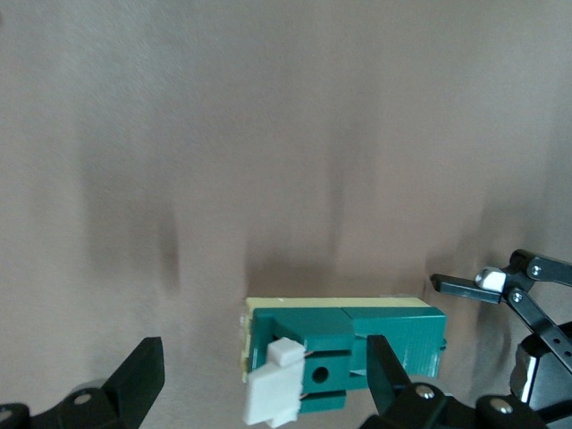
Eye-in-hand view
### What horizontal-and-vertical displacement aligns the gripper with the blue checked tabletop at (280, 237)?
Not in frame

